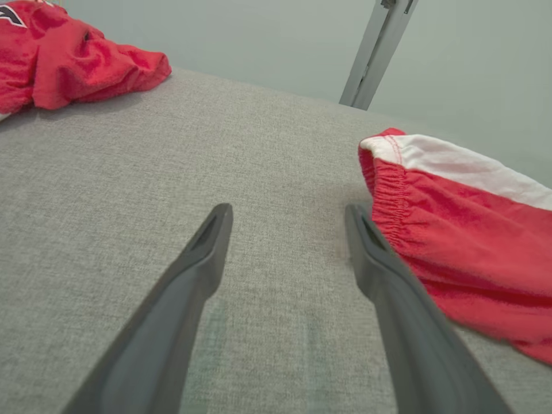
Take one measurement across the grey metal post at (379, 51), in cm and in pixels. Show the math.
Real span ≈ 7.7 cm
Opposite edges: (360, 43), (391, 57)
Span in the image = sqrt((391 - 360)^2 + (57 - 43)^2) = 34 px
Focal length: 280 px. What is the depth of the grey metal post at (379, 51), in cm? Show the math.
Distance = focal length * real span / span in the image = 280 * 7.7 / 34 = 63.4 cm
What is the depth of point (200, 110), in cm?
26.8
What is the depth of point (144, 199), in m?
0.17
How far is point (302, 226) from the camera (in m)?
0.18
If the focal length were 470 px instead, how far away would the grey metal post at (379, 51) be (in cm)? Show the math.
Distance = focal length * real span / span in the image = 470 * 7.7 / 34 = 106.4 cm
